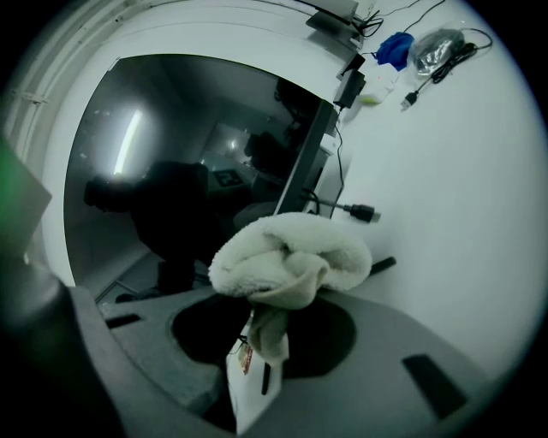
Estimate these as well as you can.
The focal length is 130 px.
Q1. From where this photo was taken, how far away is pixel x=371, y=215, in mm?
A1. 127 millimetres.

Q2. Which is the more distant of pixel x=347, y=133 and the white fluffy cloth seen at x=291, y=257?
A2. Pixel x=347, y=133.

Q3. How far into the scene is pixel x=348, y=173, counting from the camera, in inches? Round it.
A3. 8 inches.

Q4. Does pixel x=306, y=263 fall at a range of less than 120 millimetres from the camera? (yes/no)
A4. Yes.

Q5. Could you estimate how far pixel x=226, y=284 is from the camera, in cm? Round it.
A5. 6 centimetres.

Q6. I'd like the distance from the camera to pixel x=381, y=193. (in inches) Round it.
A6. 5 inches.

